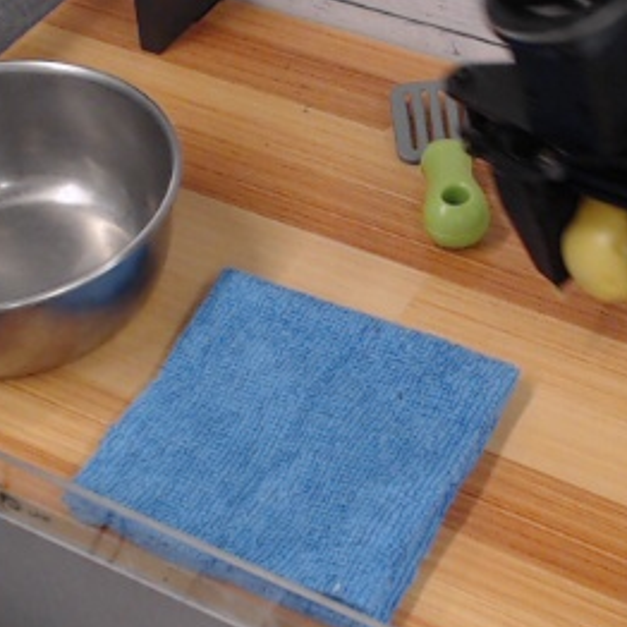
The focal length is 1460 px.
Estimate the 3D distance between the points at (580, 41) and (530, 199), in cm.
7.4
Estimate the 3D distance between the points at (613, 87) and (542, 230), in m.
0.070
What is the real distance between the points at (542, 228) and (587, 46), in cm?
8.4
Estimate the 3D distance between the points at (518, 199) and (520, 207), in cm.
0.3
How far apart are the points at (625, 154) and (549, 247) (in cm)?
6.3
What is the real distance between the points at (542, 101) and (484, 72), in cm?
3.9
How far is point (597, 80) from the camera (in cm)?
36.3
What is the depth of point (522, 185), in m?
0.414
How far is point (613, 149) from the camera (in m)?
0.380
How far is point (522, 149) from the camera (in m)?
0.415
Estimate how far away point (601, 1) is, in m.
0.349
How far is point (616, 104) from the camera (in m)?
0.373
